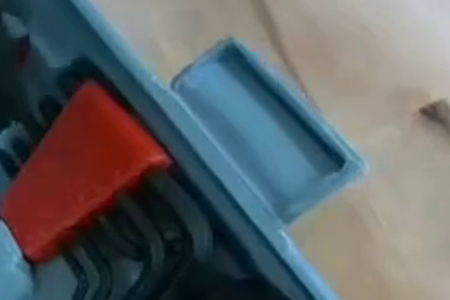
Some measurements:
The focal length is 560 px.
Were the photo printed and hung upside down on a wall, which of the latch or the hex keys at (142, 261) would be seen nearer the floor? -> the latch
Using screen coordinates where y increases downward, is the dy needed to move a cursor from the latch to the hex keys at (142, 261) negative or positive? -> positive
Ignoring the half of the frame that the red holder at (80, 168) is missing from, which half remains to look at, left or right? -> left
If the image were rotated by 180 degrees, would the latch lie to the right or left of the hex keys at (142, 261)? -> left
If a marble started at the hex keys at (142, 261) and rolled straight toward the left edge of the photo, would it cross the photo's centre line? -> no
